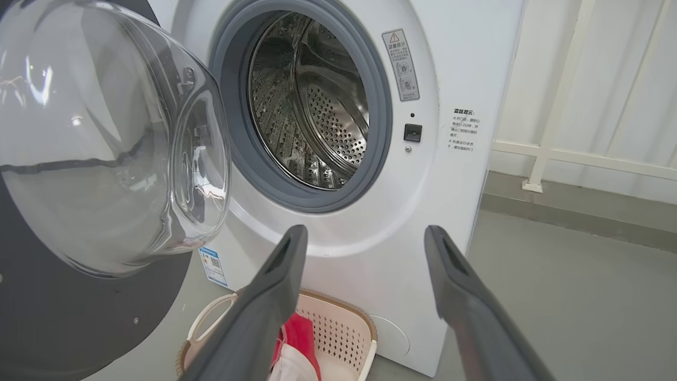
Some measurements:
Operator: What is the Euclidean distance between point (344, 173) and point (264, 92) in centimeters?
Robot: The Euclidean distance from point (344, 173) to point (264, 92) measures 30.6 centimeters.
Operator: What is the Euclidean distance between point (330, 365) and point (405, 97) in centimeters?
Robot: The Euclidean distance from point (330, 365) to point (405, 97) measures 52.1 centimeters.
Operator: What is the Euclidean distance between point (553, 157) and point (530, 151) in centimeters?
Robot: The Euclidean distance from point (553, 157) to point (530, 151) measures 8.3 centimeters.
Operator: Less than 40 centimeters from the camera: is that where point (534, 302) is?
Robot: no
Operator: Taking point (405, 97) as the closer one, how much farther is point (553, 157) in centimeters?
Robot: Measured from the camera, point (553, 157) sits behind point (405, 97) by 71.0 centimeters.
Operator: What is the distance between the camera and point (330, 365) in centimeters?
Robot: Point (330, 365) has a depth from the camera of 57.6 centimeters.
Operator: point (264, 92) or point (530, 151) nearer to camera
Robot: Between point (264, 92) and point (530, 151), the one that comes first in depth is point (264, 92).
Operator: Please report the distance between the lens and point (344, 173). (in centimeters)
Robot: From the look of it, point (344, 173) is 89.7 centimeters from the camera.
